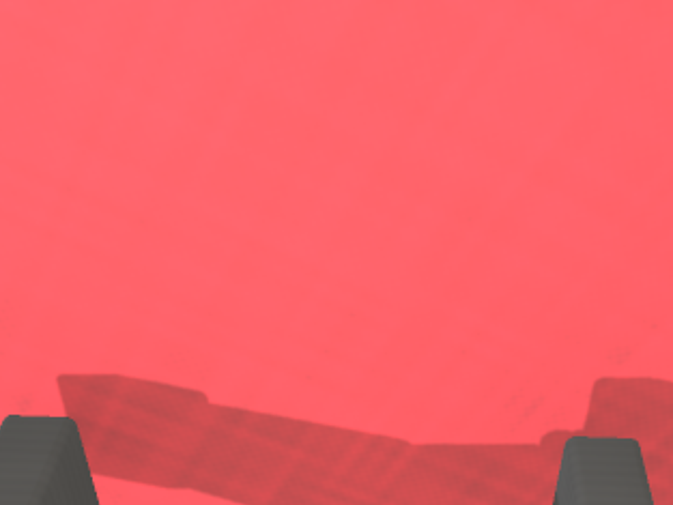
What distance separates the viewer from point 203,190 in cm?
10.7

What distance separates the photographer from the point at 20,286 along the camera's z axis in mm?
115

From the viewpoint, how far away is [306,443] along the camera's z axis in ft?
0.42

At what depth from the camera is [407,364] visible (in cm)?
12.0

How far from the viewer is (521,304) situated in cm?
11.4

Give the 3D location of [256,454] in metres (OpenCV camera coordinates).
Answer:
(-0.011, 0.029, 0.130)

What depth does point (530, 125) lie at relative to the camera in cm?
10.1

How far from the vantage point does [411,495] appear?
13.4cm

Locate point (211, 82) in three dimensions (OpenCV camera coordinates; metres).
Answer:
(-0.013, -0.018, 0.099)

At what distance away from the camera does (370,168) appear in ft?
0.34

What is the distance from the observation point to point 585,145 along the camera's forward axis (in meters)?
0.10
